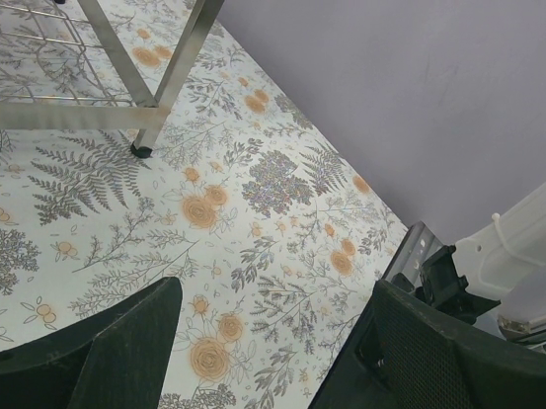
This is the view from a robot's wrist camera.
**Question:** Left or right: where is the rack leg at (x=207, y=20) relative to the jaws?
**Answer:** left

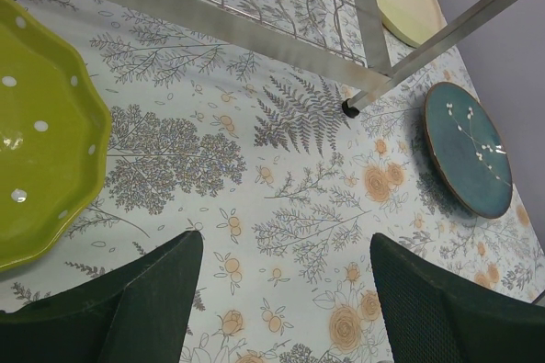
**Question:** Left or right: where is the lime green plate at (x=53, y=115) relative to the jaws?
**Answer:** left

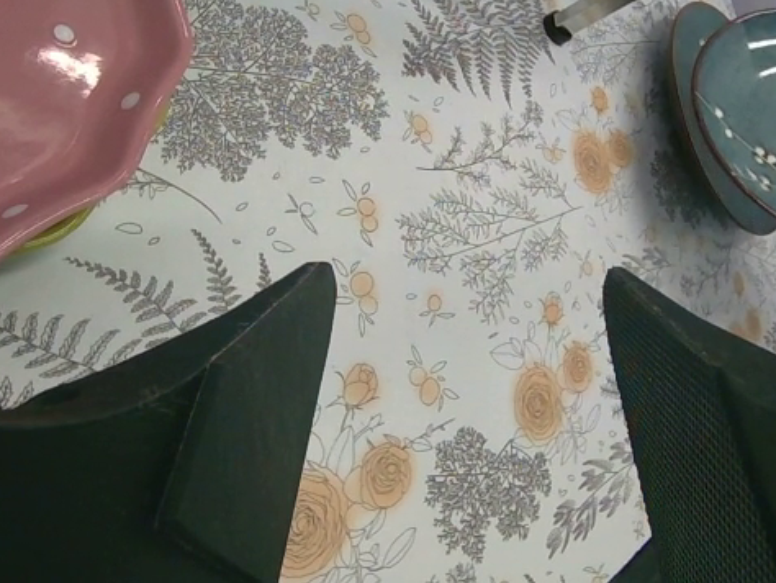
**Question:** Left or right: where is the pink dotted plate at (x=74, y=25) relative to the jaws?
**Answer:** left

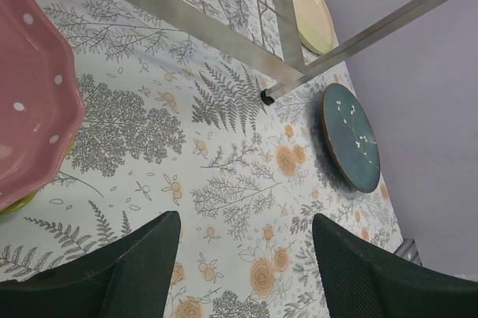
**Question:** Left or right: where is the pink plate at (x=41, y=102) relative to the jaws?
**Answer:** left

